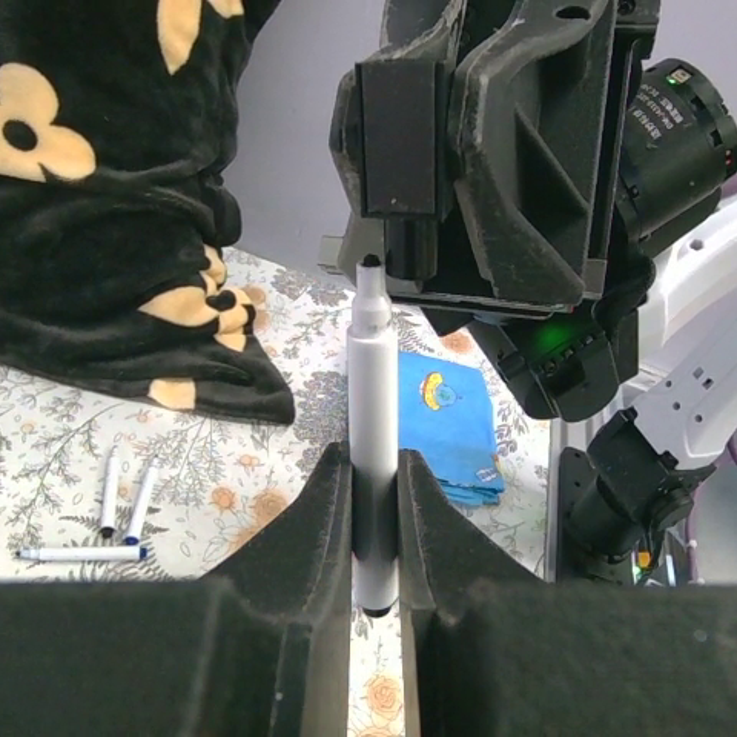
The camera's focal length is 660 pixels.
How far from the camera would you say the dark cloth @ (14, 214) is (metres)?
0.529 metres
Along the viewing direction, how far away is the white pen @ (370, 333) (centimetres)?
11.4 centimetres
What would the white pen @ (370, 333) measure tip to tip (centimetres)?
6.9 centimetres
